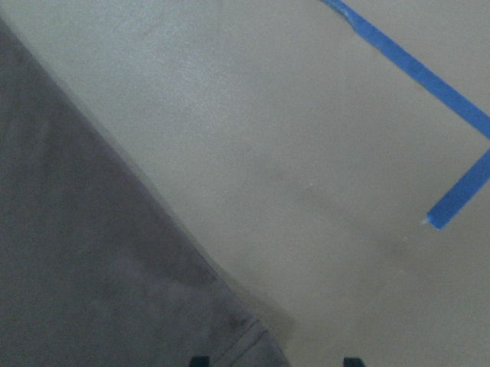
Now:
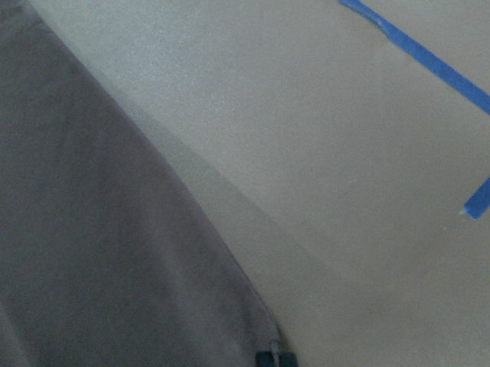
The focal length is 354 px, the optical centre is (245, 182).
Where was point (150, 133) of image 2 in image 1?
[96, 128]
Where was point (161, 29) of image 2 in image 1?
[114, 17]
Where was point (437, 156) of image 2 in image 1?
[401, 159]
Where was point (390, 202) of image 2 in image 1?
[348, 208]
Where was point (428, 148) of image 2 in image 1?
[391, 150]
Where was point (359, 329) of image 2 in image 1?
[306, 346]
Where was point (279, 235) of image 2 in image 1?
[226, 241]
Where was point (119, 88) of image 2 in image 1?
[66, 79]
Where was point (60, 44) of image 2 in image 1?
[9, 32]
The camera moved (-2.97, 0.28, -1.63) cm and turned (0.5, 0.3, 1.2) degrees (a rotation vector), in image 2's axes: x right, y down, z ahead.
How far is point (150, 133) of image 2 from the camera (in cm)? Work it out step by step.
Same point in image 1: (96, 128)
Lens distortion: small
Corrected for the turn = (96, 128) rotated by (-0.5, -0.3, -1.2) degrees = (93, 134)
Parallax in x = 93 − 150 = -57 px
Pixels from centre = 93 − 245 = -152 px
Depth = (focal length × move right − pixels from centre × move ahead) / parallax = (354 × (-2.97) − (-152) × (-1.63)) / (-57) = (-1051.38 − 247.76) / (-57) = -1299.14 / (-57) = 22.8 cm
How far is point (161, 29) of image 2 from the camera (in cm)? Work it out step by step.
Same point in image 1: (114, 17)
Lens distortion: small
Corrected for the turn = (114, 17) rotated by (-0.5, -0.3, -1.2) degrees = (109, 23)
Parallax in x = 109 − 161 = -52 px
Pixels from centre = 109 − 245 = -136 px
Depth = (focal length × move right − pixels from centre × move ahead) / parallax = (354 × (-2.97) − (-136) × (-1.63)) / (-52) = (-1051.38 − 221.68) / (-52) = -1273.06 / (-52) = 24.5 cm
